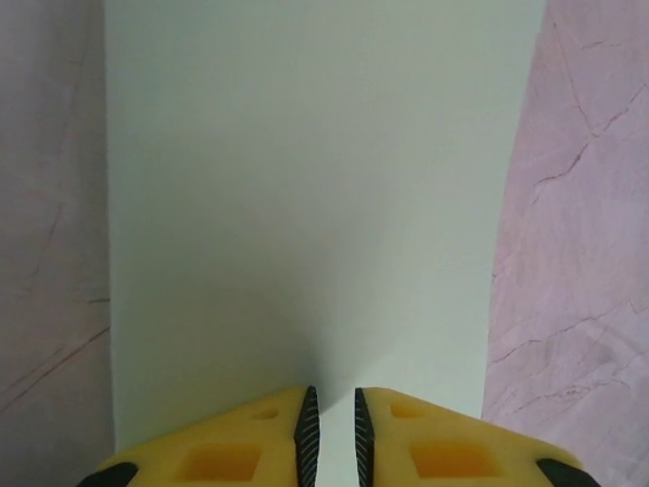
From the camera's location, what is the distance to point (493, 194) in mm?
116

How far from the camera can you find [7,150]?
55 mm

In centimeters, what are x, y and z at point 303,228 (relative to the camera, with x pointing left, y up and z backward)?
(0.4, 0.3, -8.3)

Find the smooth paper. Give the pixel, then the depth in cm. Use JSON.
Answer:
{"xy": [312, 180], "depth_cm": 8.2}

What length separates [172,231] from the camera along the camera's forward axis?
6.9 centimetres

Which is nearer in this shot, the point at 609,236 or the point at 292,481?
the point at 292,481

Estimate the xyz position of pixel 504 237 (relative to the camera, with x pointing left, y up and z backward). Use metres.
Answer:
(-0.047, 0.002, -0.124)

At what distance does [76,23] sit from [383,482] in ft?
0.22

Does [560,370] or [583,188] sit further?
[560,370]

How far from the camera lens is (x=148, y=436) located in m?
0.07

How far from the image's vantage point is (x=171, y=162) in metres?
0.07

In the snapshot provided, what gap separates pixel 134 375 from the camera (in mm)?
71

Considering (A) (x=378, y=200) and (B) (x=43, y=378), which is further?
(A) (x=378, y=200)

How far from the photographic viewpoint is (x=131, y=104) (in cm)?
6.1

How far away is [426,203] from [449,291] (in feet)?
0.08

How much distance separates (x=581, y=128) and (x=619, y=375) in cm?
12.9

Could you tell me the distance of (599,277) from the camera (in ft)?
0.56

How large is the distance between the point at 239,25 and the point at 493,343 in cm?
10.7
